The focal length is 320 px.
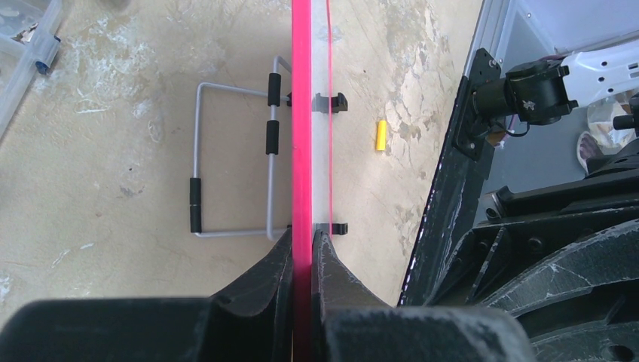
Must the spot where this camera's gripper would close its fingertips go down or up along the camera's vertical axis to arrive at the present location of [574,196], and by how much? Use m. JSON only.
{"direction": "up", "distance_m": 0.018}

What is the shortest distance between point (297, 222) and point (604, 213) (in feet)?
0.410

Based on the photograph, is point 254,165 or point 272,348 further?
point 254,165

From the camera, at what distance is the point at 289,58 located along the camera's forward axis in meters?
0.377

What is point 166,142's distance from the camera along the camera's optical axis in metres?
0.305

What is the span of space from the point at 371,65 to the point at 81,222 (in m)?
0.376

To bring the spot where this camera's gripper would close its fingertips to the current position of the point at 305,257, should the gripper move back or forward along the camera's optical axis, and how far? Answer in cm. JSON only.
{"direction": "back", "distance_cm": 4.5}

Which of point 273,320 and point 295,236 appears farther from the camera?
point 295,236

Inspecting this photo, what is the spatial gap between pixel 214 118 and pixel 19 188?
0.540ft

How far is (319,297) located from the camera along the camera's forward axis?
7.5 cm

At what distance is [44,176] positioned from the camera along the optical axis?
0.256 m

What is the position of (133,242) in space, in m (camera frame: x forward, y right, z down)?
(0.288, -0.171, 0.052)

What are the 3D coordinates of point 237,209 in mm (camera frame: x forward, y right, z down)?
(341, -91, 27)

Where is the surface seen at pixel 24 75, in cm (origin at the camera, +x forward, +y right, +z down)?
(24.7, -23.1, -8.4)

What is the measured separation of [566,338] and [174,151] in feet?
1.033

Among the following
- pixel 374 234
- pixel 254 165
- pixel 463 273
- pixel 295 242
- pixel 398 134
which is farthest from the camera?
pixel 398 134

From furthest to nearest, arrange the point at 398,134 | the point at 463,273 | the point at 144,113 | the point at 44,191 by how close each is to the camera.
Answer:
the point at 398,134 > the point at 144,113 > the point at 44,191 > the point at 463,273

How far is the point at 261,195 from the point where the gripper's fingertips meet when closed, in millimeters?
217

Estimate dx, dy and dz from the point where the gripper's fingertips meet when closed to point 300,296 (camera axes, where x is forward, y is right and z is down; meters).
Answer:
(-0.049, 0.001, 0.010)

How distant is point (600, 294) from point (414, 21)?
18.42 inches

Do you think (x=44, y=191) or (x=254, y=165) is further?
(x=254, y=165)

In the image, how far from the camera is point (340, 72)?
0.417 meters

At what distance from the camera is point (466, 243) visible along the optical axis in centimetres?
18.3

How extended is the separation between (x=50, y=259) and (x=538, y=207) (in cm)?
34.8

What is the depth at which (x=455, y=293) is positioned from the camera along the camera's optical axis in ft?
0.535

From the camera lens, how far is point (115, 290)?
0.915 feet

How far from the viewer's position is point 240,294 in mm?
77
